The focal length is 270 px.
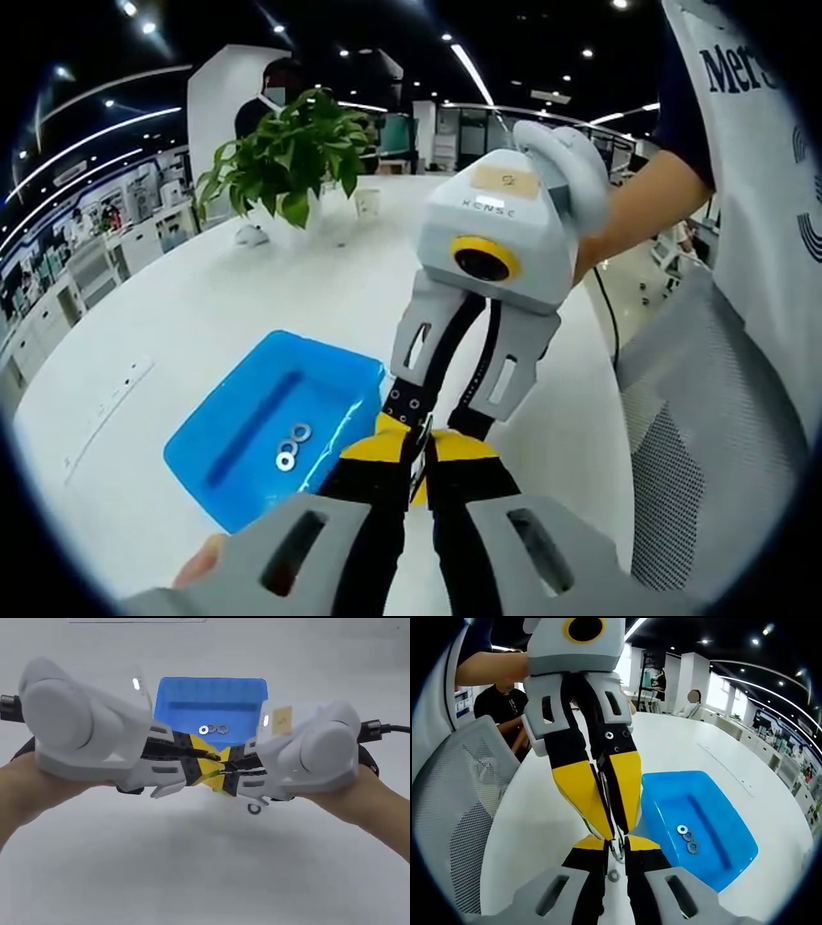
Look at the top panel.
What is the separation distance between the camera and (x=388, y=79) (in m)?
1.275

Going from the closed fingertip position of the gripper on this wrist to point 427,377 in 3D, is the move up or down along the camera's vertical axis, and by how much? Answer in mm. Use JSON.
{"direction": "up", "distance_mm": 21}

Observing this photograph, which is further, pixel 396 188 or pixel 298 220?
pixel 396 188

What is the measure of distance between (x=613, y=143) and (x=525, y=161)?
677.7 cm

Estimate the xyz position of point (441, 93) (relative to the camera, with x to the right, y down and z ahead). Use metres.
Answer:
(0.553, -4.748, 4.588)

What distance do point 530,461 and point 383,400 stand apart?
14.3 cm

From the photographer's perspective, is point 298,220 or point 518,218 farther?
point 298,220

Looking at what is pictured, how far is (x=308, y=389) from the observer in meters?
0.242

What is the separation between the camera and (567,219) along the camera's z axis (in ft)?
0.331

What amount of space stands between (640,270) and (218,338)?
3.571 meters

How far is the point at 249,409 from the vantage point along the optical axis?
0.203m

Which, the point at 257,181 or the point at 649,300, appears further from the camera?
the point at 649,300

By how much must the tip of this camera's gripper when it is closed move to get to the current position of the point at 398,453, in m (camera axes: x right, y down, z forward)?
(-0.011, -0.004, -0.024)

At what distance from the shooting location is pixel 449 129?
5.281 meters

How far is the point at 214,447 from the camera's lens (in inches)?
6.24

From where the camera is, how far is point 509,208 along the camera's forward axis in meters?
0.086

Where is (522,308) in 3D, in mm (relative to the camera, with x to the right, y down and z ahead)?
(56, 0, 135)

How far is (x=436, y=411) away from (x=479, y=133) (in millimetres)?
6597

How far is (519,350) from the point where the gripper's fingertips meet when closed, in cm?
6.4

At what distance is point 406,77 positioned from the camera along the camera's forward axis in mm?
1375

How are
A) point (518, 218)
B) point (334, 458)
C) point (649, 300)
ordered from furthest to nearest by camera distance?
point (649, 300) > point (334, 458) > point (518, 218)

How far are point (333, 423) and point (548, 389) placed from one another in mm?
209

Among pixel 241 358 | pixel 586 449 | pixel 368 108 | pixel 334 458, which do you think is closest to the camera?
pixel 334 458

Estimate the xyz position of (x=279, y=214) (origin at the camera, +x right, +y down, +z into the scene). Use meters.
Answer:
(-0.269, -0.188, 0.461)

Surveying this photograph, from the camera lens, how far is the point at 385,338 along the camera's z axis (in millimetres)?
313

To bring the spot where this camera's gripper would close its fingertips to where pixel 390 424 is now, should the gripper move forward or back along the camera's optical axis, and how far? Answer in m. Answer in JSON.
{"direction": "forward", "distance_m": 0.024}

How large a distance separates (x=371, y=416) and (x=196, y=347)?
27.7cm
